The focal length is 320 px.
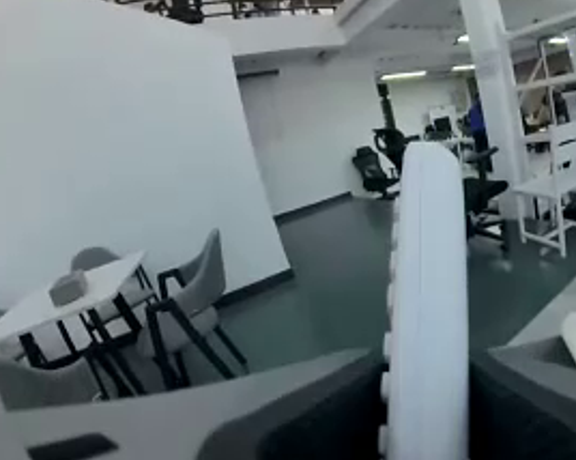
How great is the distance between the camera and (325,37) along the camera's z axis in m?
4.07

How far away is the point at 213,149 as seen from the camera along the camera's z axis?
2534mm

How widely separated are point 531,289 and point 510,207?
1.22 meters

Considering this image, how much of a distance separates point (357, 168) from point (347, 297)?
377.6 cm

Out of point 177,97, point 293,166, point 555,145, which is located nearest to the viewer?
point 555,145

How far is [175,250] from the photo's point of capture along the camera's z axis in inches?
95.96

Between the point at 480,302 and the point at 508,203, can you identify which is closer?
the point at 480,302

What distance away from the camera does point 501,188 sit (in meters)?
1.92

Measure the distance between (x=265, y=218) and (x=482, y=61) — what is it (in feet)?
7.25

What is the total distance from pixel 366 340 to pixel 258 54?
382.9 centimetres

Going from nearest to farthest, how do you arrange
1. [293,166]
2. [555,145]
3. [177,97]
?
[555,145]
[177,97]
[293,166]

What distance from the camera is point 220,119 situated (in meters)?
2.55

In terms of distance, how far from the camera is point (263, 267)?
2803 mm

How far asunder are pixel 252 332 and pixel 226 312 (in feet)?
1.56

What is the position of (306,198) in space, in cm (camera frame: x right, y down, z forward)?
(29.5, -52.4, 565.0)

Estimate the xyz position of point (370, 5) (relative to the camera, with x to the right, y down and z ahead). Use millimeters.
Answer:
(781, -2640, 3250)

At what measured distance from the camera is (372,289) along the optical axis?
2298mm

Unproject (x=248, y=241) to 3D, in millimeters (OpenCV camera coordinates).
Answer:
(-315, 93, 2731)

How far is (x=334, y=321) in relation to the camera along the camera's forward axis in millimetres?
2074

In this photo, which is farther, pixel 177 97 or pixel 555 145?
pixel 177 97

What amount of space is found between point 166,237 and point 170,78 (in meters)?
1.10

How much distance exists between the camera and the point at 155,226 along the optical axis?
7.637 ft
